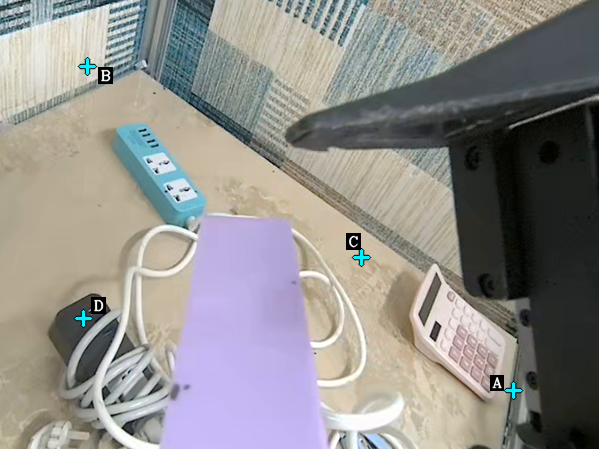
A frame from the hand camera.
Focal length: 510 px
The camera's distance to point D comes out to 17 in.
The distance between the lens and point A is 27 in.
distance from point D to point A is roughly 21 in
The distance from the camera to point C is 29 in.
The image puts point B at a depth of 29 in.
